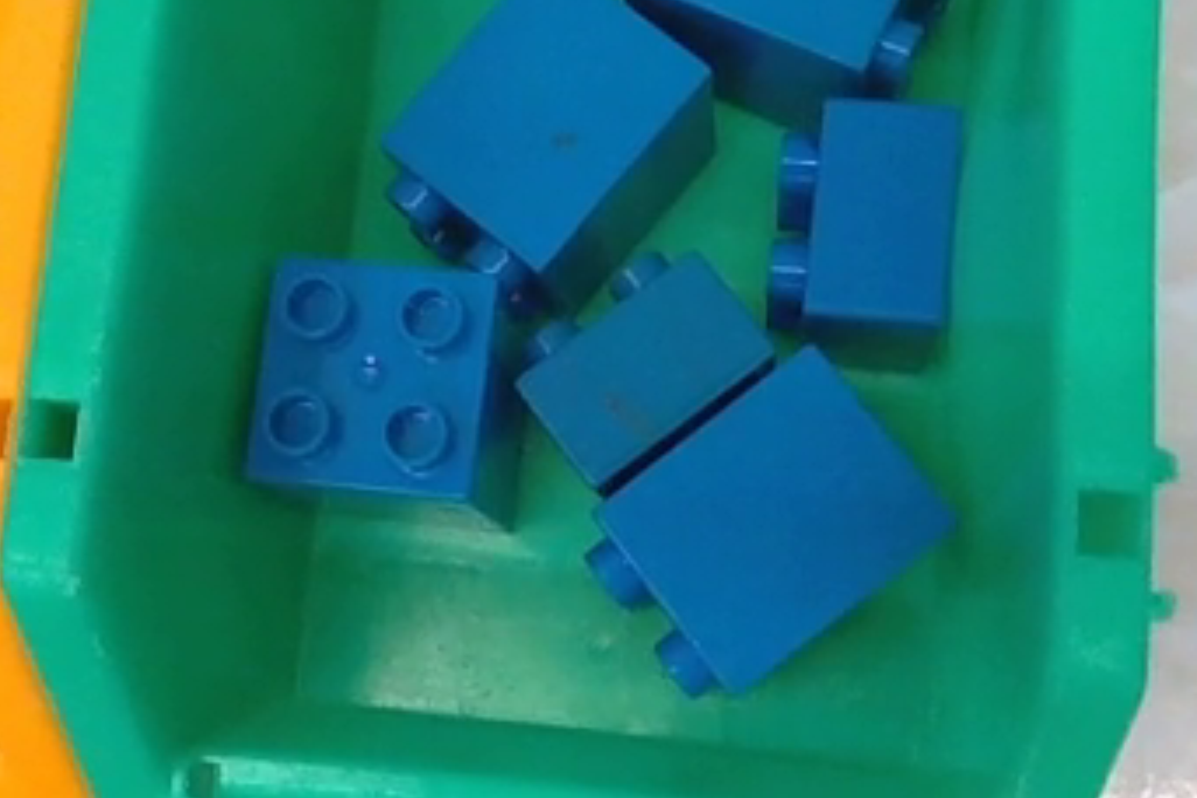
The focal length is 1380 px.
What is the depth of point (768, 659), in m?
0.18
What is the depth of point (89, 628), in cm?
15.3
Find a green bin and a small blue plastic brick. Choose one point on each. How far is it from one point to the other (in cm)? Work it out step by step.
Green bin: at (323, 705), depth ≈ 21.8 cm
Small blue plastic brick: at (792, 505), depth ≈ 18.5 cm
Gap in the image plane ≈ 7.6 cm
Depth gap = 21.8 − 18.5 = 3.3 cm
Distance = √(gap in the image plane² + depth gap²) = √(7.6² + 3.3²) = 8.3 cm
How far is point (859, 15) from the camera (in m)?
0.19
